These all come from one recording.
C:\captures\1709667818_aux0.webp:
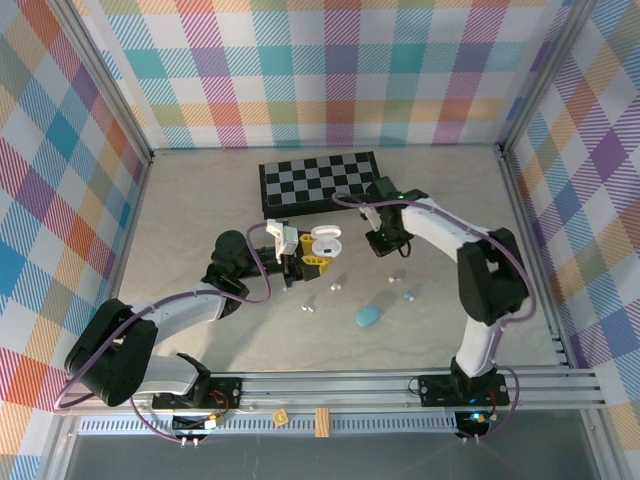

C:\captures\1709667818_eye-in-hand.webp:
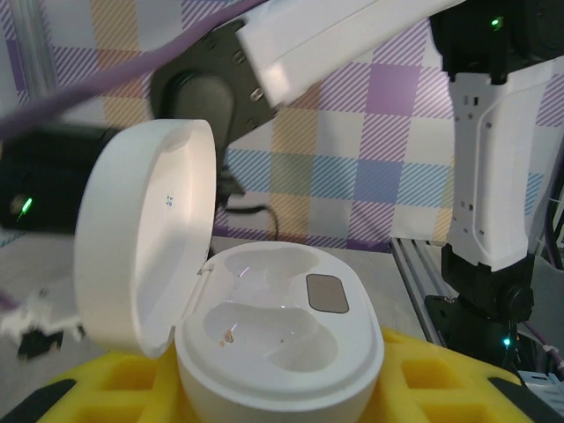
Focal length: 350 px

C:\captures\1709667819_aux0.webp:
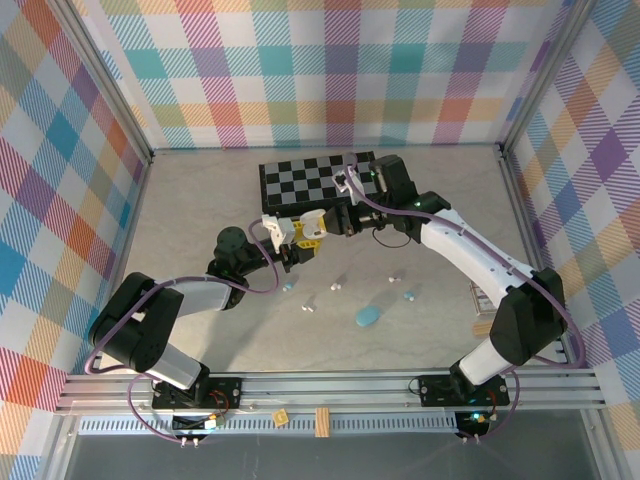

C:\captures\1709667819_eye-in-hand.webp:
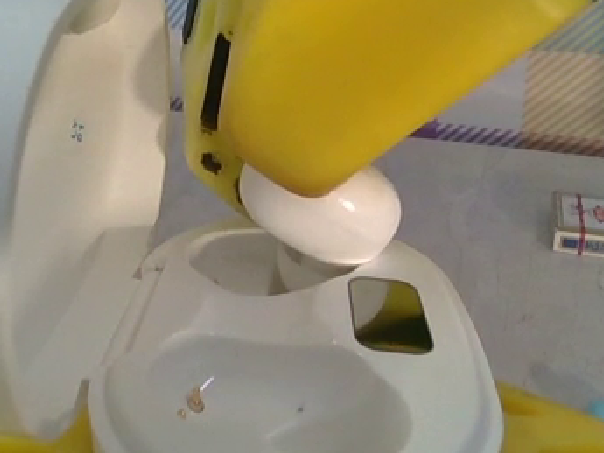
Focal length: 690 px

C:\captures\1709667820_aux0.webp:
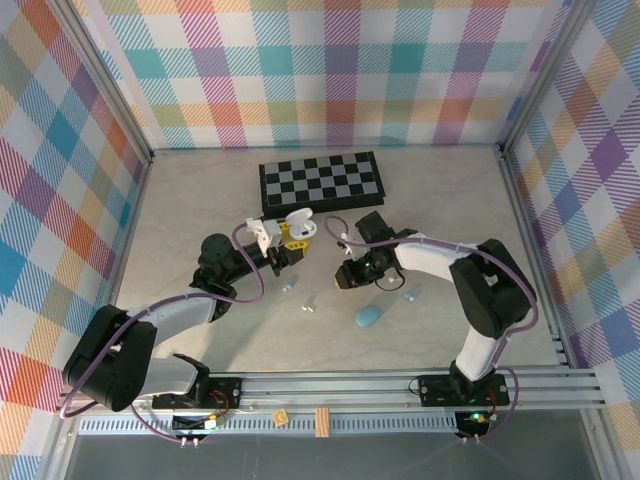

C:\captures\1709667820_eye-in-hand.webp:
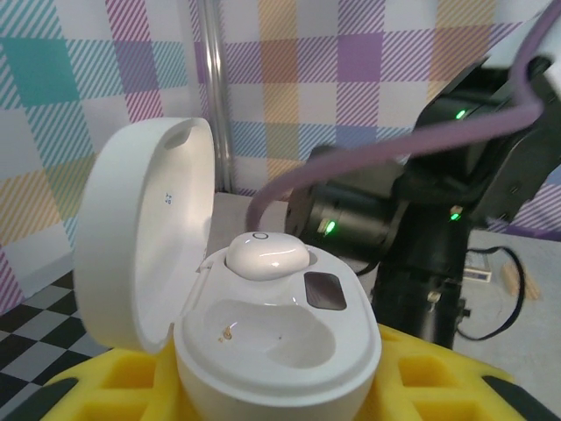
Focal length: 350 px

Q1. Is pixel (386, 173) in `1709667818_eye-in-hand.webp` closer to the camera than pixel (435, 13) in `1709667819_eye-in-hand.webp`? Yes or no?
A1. No.

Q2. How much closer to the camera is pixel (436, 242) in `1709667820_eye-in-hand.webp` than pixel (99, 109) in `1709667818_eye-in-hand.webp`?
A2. 50 cm.

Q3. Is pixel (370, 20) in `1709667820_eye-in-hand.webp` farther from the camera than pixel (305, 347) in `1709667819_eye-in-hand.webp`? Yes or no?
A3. Yes.

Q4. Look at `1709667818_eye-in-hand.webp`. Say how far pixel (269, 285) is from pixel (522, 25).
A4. 27 cm.

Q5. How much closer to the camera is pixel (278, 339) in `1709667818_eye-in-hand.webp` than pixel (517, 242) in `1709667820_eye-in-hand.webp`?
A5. 51 cm.

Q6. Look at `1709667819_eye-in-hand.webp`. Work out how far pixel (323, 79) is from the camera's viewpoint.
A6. 7 cm.

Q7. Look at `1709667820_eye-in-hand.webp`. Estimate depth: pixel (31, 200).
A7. 50 cm.

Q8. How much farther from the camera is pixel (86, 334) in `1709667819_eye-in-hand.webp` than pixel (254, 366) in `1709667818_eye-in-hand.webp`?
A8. 2 cm.

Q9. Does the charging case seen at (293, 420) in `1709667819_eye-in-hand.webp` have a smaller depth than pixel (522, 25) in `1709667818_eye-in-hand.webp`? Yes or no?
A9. Yes.

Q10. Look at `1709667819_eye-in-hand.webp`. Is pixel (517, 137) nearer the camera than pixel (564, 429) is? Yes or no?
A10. No.

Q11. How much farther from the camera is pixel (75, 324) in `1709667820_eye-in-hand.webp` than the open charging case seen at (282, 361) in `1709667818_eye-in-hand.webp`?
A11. 32 cm.

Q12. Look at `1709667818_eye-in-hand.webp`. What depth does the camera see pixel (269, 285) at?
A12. 8 cm.

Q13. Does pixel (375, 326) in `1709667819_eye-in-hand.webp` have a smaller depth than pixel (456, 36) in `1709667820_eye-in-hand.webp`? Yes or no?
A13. Yes.

